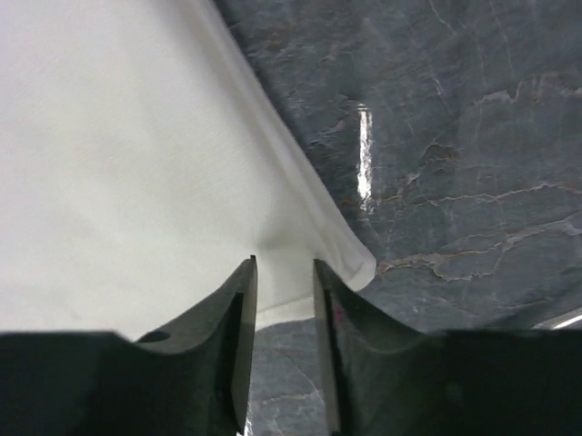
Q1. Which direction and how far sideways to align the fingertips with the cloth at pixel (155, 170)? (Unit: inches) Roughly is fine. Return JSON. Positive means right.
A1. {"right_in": -2}

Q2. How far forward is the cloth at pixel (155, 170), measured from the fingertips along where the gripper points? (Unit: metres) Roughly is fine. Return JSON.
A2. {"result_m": 0.04}

